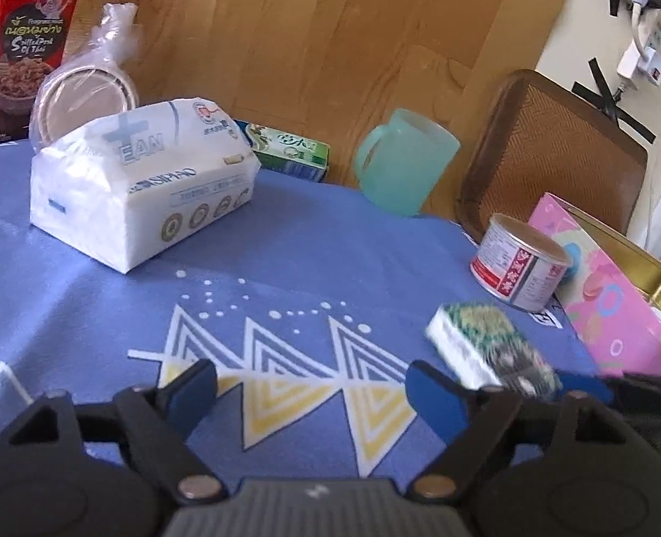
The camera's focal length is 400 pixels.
Query: Point x=160, y=125 from point x=293, y=70, distance, in millimeters? Format: JSON
Result: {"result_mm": 270}
Query: Compute the depth of the red snack bag at x=20, y=53 in camera coordinates. Use millimeters. Format: JSON
Result: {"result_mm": 245}
Query: Would the pink box at x=610, y=297 be more than 130 mm from the camera in this shot? Format: JSON
Result: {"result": true}
Query: Depth check: which is nearer the camera, point x=29, y=460 or the blue tablecloth at x=40, y=293? Format: JSON
Result: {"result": "point x=29, y=460"}
